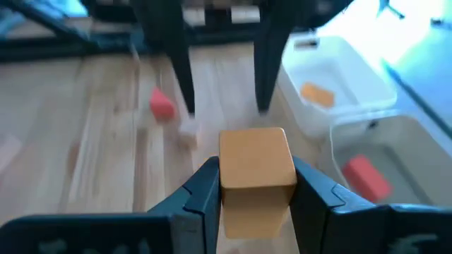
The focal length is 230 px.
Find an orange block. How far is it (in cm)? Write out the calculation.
Pixel: (316, 94)
Opposite edges: (301, 88), (333, 102)
Span in pixels = √((333 - 301)² + (102 - 88)²) = 35 px
Actual span ≈ 6.8 cm
Distance from the camera = focal length × actual span / span in pixels = 230 × 6.8 / 35 = 44.7 cm
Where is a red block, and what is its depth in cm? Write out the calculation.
Pixel: (366, 180)
Opposite edges: (356, 189), (377, 170)
Span in pixels = √((377 - 356)² + (189 - 170)²) = 28 px
Actual span ≈ 4.0 cm
Distance from the camera = focal length × actual span / span in pixels = 230 × 4.0 / 28 = 32.9 cm
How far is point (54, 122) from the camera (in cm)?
39.5
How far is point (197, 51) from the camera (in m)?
0.542
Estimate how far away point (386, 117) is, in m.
0.329
